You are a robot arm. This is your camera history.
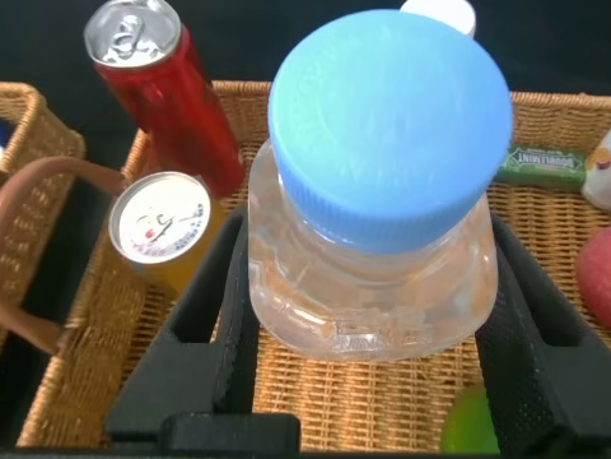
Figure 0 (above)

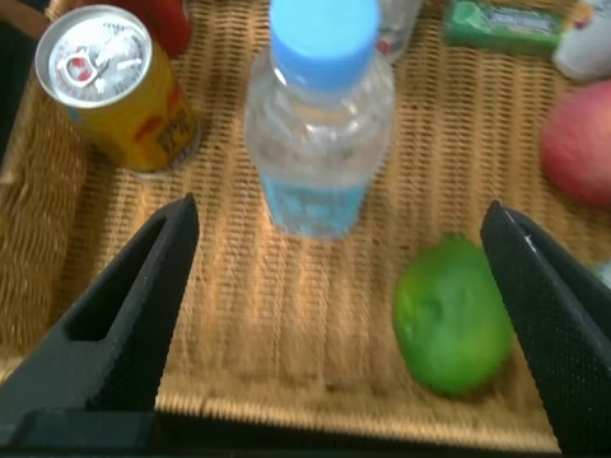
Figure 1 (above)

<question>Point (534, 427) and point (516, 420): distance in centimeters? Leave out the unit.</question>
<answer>1.5</answer>
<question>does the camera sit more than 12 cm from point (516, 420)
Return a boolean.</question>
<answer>True</answer>
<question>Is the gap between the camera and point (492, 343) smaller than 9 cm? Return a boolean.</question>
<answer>False</answer>
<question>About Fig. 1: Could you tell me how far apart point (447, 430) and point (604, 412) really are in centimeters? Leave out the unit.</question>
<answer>13.8</answer>
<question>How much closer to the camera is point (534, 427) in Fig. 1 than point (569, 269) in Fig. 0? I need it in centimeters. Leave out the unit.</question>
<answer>9.9</answer>
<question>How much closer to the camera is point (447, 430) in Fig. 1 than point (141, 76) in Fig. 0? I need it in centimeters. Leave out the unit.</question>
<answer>4.1</answer>
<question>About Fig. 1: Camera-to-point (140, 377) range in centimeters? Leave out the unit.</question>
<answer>8.4</answer>
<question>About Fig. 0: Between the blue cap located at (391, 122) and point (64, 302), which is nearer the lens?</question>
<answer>blue cap located at (391, 122)</answer>
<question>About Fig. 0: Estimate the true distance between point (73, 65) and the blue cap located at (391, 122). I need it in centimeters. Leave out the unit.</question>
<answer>48.4</answer>
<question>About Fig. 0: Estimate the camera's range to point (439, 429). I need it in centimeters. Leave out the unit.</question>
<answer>25.9</answer>
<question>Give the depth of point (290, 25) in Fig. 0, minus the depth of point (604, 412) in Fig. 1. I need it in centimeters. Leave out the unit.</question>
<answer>35.7</answer>
